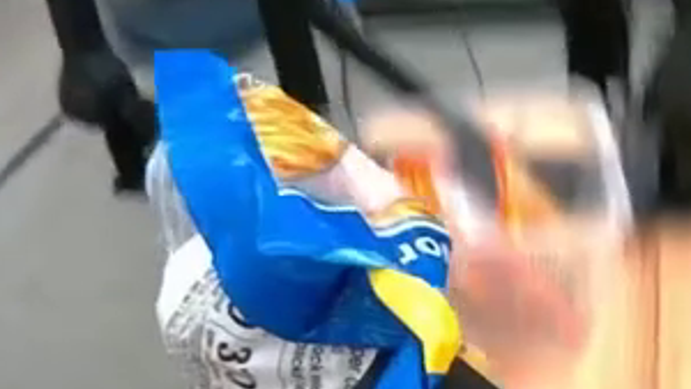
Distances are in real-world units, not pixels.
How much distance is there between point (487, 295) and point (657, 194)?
0.910 ft

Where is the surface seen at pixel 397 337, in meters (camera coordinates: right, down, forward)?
(0.007, 0.020, 0.103)

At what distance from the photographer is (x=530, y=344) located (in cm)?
60.0

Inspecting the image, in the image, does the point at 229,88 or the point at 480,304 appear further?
the point at 480,304

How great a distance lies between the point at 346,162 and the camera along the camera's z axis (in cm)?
12.7

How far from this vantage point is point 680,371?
1.910ft

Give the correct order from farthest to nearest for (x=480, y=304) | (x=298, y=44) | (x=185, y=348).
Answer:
(x=298, y=44)
(x=480, y=304)
(x=185, y=348)

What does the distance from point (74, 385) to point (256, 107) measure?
1.919 metres

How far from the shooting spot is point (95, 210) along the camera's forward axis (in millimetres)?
2490

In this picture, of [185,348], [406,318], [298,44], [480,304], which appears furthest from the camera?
[298,44]

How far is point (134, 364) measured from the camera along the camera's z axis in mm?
1885

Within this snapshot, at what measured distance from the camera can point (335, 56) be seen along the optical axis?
2.339 feet

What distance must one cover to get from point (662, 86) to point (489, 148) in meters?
0.154

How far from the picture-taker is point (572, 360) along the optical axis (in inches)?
23.96

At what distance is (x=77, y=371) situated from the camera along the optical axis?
189.7 centimetres

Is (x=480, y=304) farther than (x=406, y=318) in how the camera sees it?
Yes

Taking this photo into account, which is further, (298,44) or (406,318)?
(298,44)

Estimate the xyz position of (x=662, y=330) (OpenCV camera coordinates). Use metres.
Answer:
(0.266, 0.114, 0.618)

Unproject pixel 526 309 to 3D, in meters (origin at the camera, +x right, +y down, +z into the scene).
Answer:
(0.136, 0.087, 0.558)

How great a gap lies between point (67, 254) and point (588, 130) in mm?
1988

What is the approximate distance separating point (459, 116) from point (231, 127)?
0.609 meters

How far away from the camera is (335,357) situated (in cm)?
11.2

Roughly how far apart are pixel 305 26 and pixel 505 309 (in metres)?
0.312
